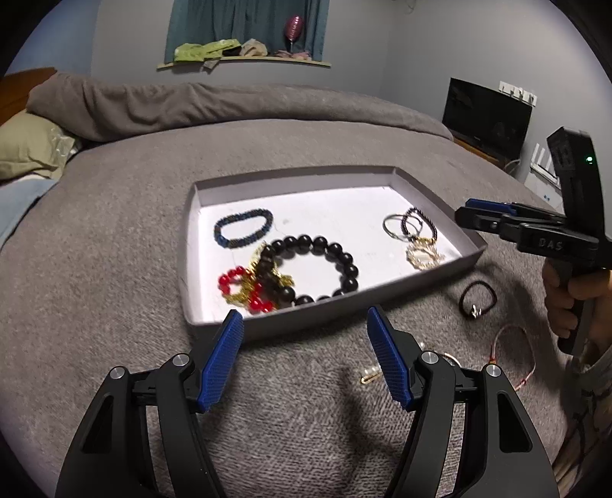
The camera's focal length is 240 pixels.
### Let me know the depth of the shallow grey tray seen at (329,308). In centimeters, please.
14.6 cm.

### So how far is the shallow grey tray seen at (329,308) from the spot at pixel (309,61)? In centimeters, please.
Looks like 246.0 cm.

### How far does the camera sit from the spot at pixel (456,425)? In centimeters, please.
Approximately 10.2 cm.

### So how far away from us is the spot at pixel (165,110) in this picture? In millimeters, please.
548 mm from the camera.

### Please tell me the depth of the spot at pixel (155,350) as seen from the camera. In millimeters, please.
That's 130 mm.

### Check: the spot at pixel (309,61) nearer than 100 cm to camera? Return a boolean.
false

